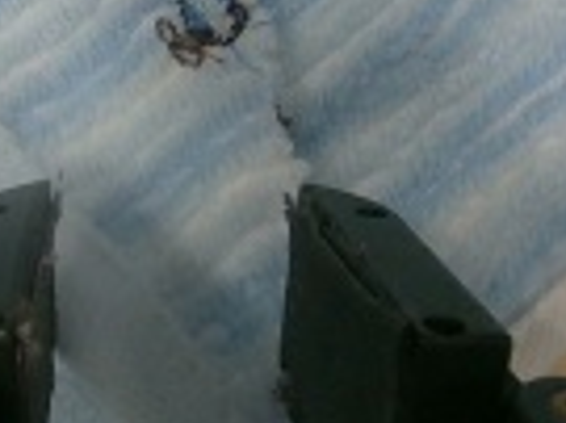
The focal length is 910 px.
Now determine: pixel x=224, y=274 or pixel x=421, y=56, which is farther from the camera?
Pixel x=421, y=56.

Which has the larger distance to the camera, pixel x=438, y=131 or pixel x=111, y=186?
Pixel x=438, y=131.

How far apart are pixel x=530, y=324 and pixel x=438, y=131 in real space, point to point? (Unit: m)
Roughly 0.029 m.

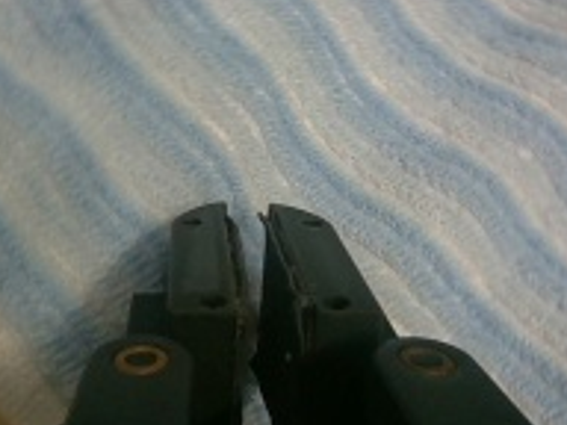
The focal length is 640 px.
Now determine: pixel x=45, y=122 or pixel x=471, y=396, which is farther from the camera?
Pixel x=45, y=122.

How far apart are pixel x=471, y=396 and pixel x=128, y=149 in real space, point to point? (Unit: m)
Roughly 0.062 m.

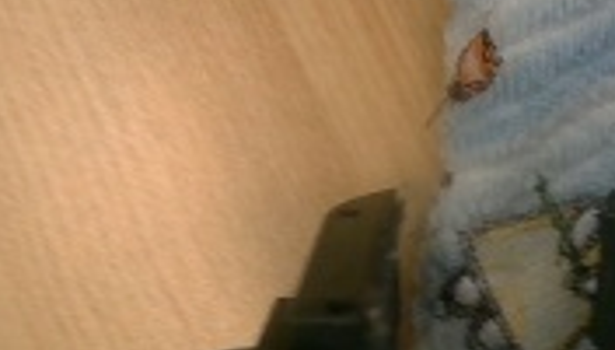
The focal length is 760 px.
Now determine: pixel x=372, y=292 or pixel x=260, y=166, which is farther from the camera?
Pixel x=260, y=166.

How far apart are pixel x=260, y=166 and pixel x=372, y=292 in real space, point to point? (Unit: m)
Roughly 0.046 m.

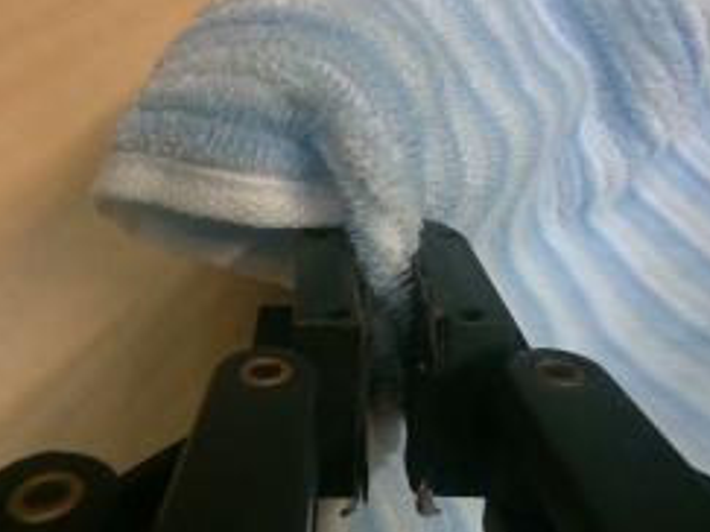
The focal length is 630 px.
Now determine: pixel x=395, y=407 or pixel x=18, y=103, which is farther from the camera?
Pixel x=18, y=103.

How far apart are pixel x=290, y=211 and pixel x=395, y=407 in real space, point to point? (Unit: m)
Roughly 0.033 m.

